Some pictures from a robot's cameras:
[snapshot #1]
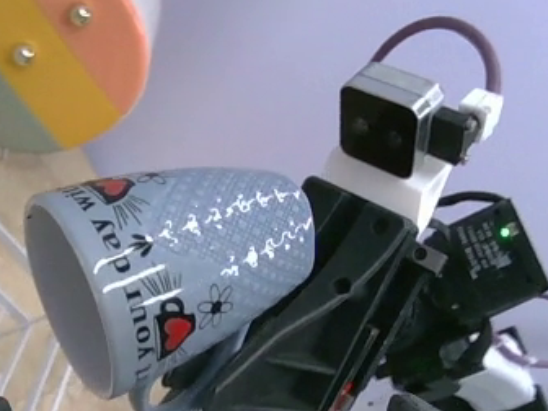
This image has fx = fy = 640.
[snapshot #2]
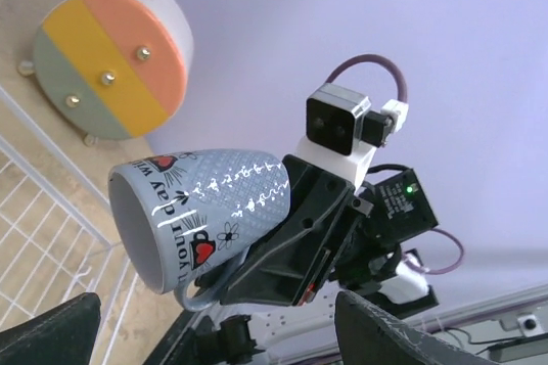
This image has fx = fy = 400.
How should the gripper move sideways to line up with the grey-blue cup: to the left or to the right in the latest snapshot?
left
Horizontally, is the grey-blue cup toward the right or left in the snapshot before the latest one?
left
